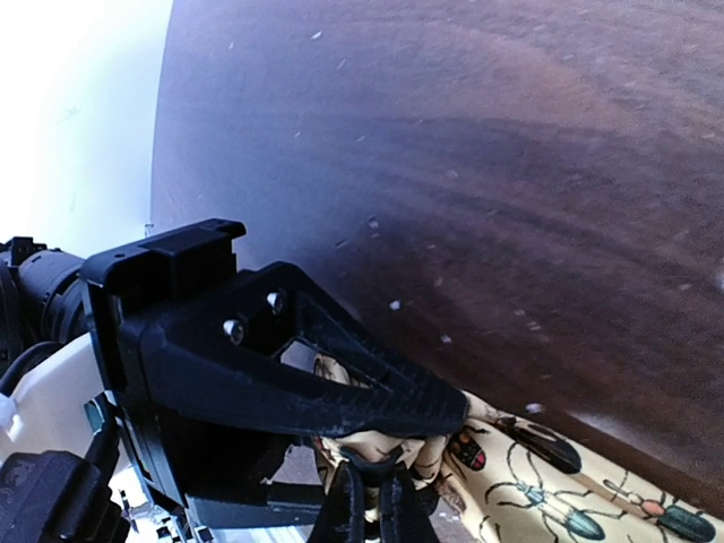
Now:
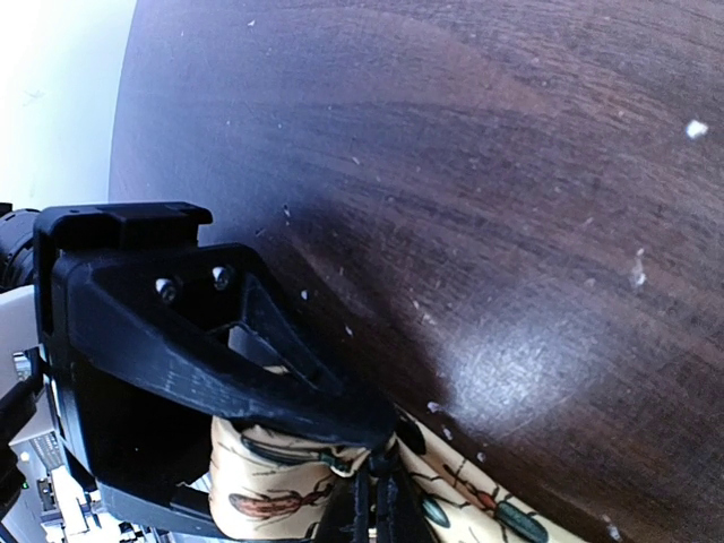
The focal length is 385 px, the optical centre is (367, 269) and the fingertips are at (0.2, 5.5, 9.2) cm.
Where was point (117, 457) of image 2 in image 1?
[200, 470]
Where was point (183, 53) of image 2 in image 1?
[235, 65]
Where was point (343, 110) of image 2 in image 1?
[434, 124]
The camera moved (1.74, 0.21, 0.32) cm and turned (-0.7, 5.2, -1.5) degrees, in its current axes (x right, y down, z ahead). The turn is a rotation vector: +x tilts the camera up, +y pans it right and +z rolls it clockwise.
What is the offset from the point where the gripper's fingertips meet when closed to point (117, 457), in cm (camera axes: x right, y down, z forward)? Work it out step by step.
Same point in image 1: (200, 470)
Lens distortion: too large to triangulate
Estimated depth ≈ 9.3 cm
Right of the camera ≈ -7.9 cm
Down from the camera ≈ 5.9 cm
From the fingertips = (right, down, depth) - fingertips = (-7.9, 5.9, 9.3) - (0.2, 5.5, 9.2) = (-8.1, 0.4, 0.1) cm
Would the fingertips close on that exact spot? no
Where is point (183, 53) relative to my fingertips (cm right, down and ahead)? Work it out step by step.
Same point in image 1: (235, 65)
Lens distortion: too large to triangulate
Estimated depth ≈ 20.4 cm
Right of the camera ≈ -12.0 cm
Down from the camera ≈ -14.1 cm
From the fingertips = (right, down, depth) - fingertips = (-12.0, -14.1, 20.4) - (0.2, 5.5, 9.2) = (-12.2, -19.6, 11.2) cm
Would the fingertips close on that exact spot? no
